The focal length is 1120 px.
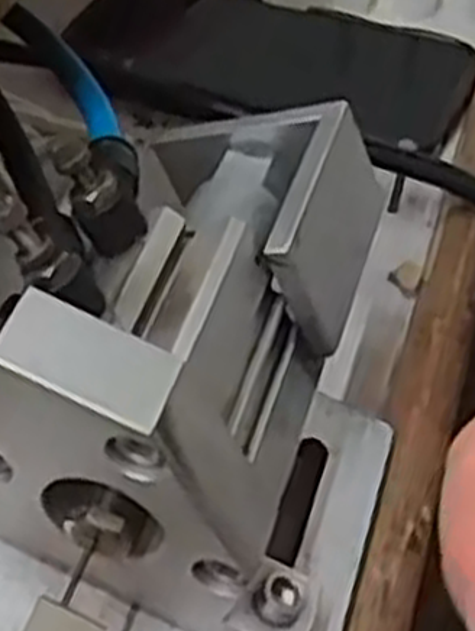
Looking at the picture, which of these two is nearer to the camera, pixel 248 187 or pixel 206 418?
pixel 206 418

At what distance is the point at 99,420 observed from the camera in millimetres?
220

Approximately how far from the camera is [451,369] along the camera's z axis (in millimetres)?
354

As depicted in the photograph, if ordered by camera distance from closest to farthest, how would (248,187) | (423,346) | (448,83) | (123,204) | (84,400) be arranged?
(84,400) → (123,204) → (248,187) → (423,346) → (448,83)

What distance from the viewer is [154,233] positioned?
0.262 metres

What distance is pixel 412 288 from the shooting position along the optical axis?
0.384 meters

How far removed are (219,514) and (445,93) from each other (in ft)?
0.906

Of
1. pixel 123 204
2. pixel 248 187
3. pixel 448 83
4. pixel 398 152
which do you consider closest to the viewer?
pixel 123 204

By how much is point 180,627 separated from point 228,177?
4.61 inches

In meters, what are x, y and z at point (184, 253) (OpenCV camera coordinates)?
(-0.012, -0.014, 0.260)

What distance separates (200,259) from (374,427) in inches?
3.81

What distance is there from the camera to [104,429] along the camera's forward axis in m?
0.221

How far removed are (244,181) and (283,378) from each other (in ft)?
0.198

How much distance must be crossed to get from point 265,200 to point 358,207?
0.026 meters

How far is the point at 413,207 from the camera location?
418 millimetres

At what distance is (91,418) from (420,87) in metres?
0.299

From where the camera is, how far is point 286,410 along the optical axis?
0.271 m

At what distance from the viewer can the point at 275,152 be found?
1.017 feet

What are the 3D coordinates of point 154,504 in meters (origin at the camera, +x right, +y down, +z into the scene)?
(-0.017, 0.039, 0.236)

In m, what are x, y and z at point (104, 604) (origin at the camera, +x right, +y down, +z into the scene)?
(-0.031, 0.067, 0.268)

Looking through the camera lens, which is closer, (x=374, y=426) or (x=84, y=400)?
(x=84, y=400)

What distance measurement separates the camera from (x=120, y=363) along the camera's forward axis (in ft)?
0.741
